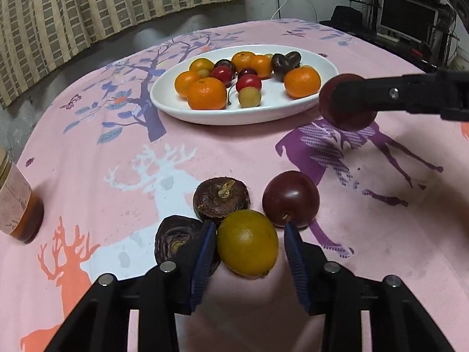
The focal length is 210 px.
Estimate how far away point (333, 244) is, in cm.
13.4
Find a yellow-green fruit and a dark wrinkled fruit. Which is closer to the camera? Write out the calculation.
Yellow-green fruit: pixel (247, 241), depth ≈ 10.8 cm
Dark wrinkled fruit: pixel (218, 196), depth ≈ 14.5 cm
Compare the depths: 10.8 < 14.5
Answer: yellow-green fruit
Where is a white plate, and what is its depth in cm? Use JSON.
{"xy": [268, 107], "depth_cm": 17.7}
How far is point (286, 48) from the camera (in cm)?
32.1
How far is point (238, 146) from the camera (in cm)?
20.0
